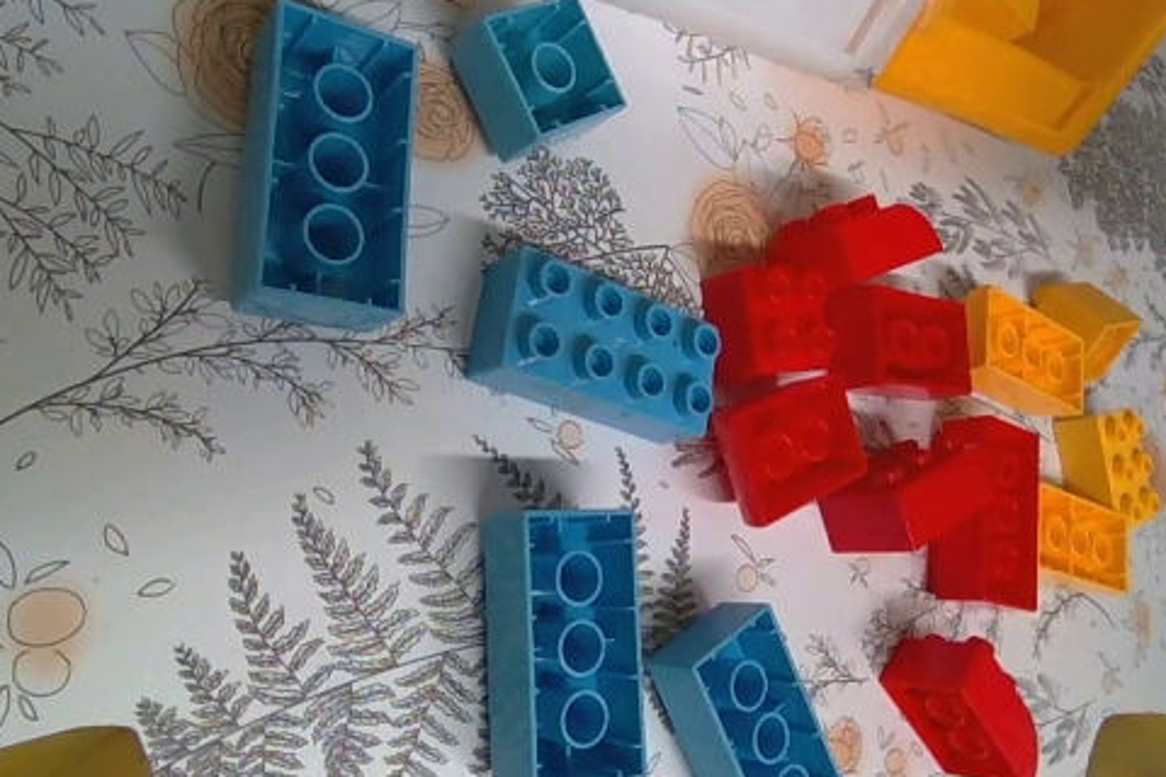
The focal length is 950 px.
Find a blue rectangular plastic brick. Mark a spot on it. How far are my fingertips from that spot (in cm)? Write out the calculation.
Where the fingertips would meet: at (621, 762), depth ≈ 9.4 cm
Blue rectangular plastic brick: at (334, 88), depth ≈ 20.7 cm
Forward = object depth − fingertip depth = 20.7 − 9.4 = 11.3 cm
Right of the fingertips ≈ -6.1 cm
Down from the fingertips ≈ -10.6 cm
Straight-line distance = √(forward² + right² + down²) = √(11.3² + (-6.1)² + (-10.6)²) = 16.7 cm
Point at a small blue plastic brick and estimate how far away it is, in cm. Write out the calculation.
Position in the image: (533, 69)
Opposite edges: (472, 101), (599, 44)
Apparent size = √((599 − 472)² + (101 − 44)²) = 139 px
Actual size ≈ 3.7 cm
Distance = focal length × actual size ÷ apparent size = 950 × 3.7 ÷ 139 = 25.3 cm
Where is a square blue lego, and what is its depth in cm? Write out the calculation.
Position in the image: (564, 695)
Opposite edges: (490, 658), (641, 651)
Apparent size = √((641 − 490)² + (658 − 651)²) = 151 px
Actual size ≈ 3.6 cm
Distance = focal length × actual size ÷ apparent size = 950 × 3.6 ÷ 151 = 22.6 cm
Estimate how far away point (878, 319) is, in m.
0.295
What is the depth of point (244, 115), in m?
0.212
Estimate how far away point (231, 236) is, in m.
0.207
